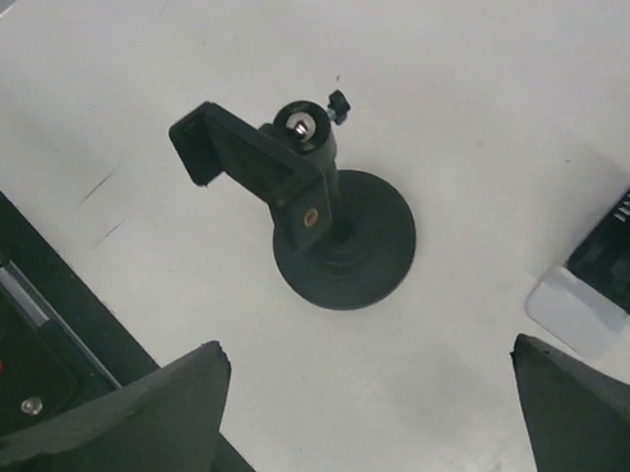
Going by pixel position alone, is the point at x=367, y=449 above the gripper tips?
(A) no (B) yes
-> (A) no
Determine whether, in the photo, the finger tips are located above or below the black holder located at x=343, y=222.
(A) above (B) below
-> (B) below
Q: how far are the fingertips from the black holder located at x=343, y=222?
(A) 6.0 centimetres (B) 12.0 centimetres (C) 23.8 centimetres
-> (C) 23.8 centimetres
